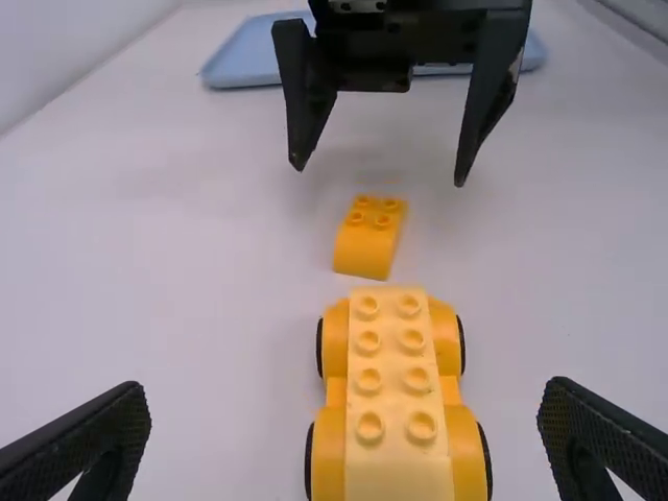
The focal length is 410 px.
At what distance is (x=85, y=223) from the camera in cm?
28.9

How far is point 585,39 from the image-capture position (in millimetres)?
484

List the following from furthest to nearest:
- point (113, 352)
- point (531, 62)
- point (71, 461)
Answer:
point (531, 62) > point (113, 352) > point (71, 461)

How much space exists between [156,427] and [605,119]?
39.1 cm

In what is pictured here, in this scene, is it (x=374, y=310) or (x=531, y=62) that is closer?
(x=374, y=310)

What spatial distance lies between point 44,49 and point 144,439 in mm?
581

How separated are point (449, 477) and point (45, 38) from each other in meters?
0.631

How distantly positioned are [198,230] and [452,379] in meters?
0.192

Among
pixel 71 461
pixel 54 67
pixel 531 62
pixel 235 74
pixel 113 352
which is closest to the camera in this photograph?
pixel 71 461

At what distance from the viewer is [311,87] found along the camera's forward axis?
0.777 feet

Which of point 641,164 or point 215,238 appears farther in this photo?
point 641,164

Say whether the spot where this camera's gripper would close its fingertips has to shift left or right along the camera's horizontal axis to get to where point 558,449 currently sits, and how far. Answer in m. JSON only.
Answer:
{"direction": "right", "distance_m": 0.046}

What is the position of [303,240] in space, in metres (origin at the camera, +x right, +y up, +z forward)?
(-0.025, 0.009, 0.257)

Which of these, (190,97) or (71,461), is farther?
(190,97)

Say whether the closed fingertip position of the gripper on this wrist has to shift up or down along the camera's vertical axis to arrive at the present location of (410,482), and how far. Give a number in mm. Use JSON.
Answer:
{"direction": "down", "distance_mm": 33}

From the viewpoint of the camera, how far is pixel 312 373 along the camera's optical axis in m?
0.189

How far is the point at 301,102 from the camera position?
22.3 cm

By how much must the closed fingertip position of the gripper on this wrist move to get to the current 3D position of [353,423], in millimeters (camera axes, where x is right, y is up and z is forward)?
(3, -19, 34)

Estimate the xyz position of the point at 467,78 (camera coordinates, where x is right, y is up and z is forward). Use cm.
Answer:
(13.0, 18.4, 42.4)

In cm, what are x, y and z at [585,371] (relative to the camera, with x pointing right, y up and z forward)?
(10.7, -5.2, 17.9)

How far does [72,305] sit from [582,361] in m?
0.269

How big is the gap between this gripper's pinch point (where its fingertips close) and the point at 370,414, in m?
0.039

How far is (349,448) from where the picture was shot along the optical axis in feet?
0.408

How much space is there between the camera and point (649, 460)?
0.062 metres

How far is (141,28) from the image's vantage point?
2.215 ft

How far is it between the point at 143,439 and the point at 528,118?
36.6 centimetres

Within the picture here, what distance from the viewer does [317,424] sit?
5.38 inches
